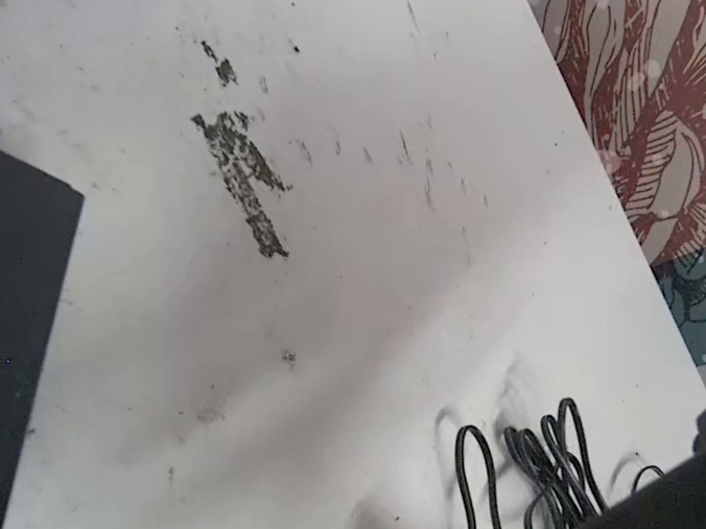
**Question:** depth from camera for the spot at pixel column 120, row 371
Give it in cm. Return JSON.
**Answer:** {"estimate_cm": 18.0}

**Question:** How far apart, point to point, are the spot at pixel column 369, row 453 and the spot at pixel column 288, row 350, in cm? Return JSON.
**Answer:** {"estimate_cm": 4.3}

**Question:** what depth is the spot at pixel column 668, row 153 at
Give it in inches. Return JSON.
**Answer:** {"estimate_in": 19.9}

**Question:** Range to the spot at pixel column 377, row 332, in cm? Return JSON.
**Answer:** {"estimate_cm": 25.3}

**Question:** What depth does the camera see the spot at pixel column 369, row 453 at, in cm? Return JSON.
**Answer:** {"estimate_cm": 22.9}

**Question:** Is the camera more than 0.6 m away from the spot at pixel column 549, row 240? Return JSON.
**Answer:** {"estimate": false}

